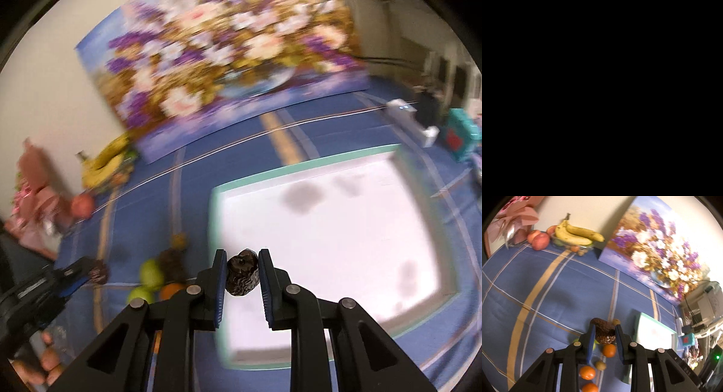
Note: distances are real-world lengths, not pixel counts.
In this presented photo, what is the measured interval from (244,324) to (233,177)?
0.21 meters

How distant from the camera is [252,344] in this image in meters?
0.16

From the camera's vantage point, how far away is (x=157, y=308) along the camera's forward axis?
0.07m

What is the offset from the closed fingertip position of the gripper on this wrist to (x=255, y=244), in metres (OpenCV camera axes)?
(0.017, 0.008, 0.093)

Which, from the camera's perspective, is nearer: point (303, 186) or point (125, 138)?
point (303, 186)

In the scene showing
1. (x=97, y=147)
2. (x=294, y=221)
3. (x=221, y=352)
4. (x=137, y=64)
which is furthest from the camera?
(x=97, y=147)

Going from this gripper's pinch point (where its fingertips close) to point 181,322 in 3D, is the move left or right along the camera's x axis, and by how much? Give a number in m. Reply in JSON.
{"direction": "left", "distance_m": 0.022}

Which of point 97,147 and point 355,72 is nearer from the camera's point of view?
point 355,72

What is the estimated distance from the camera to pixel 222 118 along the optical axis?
13.96 inches

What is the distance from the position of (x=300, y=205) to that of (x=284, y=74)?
0.27 m

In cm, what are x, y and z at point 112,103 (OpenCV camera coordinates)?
(-28.2, -22.9, 28.5)

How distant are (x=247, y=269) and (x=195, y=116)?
13.34 inches

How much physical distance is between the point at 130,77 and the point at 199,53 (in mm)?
149

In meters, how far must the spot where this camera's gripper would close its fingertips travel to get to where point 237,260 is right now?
0.009

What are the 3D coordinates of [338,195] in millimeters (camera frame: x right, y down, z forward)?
(126, -15, 214)

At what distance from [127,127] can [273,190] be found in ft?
1.15

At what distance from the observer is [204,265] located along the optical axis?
233 mm

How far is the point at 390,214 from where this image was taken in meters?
0.18

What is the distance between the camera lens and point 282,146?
28.2 cm

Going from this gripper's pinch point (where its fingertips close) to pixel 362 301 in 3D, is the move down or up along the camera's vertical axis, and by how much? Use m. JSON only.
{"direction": "down", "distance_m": 0.064}

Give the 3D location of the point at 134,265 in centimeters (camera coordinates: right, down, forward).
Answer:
(-18.4, 10.1, 27.2)

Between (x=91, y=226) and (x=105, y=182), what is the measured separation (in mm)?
132

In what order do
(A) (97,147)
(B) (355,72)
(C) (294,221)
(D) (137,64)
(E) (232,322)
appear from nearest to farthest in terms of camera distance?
(E) (232,322) → (C) (294,221) → (D) (137,64) → (B) (355,72) → (A) (97,147)

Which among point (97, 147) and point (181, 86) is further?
point (97, 147)

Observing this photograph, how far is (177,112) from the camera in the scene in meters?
0.33

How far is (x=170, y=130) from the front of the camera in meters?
0.36

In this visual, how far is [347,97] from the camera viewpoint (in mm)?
307
